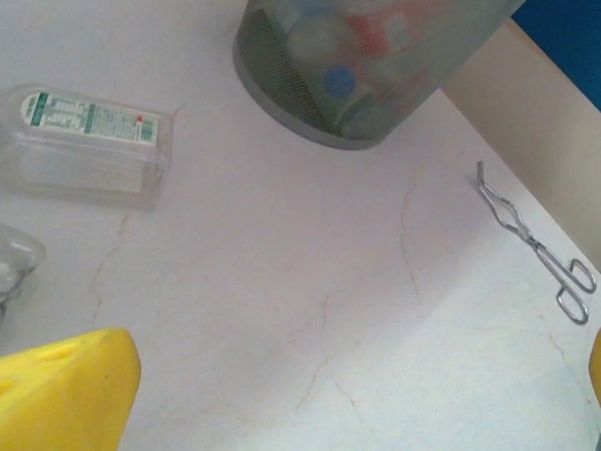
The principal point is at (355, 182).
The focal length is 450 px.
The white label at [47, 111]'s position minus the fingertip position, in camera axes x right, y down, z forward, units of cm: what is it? (-19.3, -7.9, 18.4)
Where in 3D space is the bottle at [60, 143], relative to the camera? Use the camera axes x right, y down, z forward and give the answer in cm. (-18.1, -2.4, 27.5)
